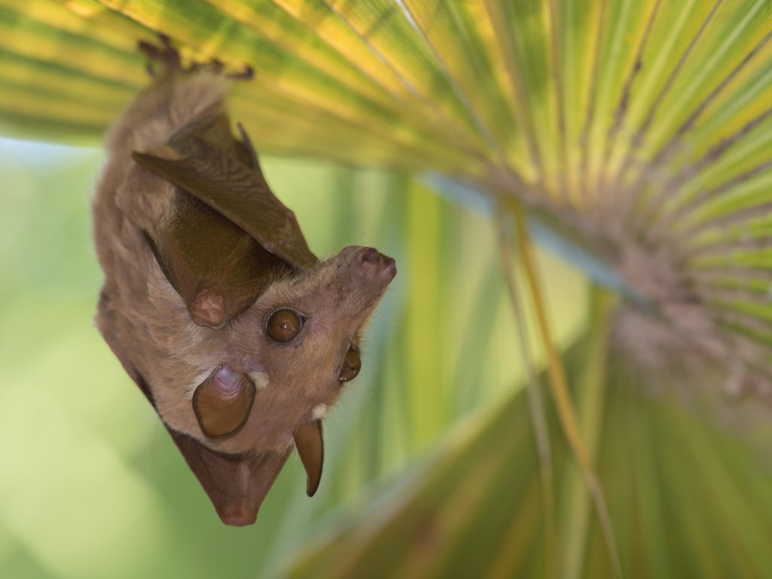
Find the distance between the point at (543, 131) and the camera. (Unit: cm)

Its depth is about 33.3 cm.

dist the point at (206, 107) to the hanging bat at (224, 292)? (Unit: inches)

Around 2.8 in.

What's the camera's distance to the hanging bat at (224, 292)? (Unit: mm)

Estimated at 290 mm.

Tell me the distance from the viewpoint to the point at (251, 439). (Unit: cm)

I'd estimate 30.2 cm.

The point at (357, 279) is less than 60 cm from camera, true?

yes

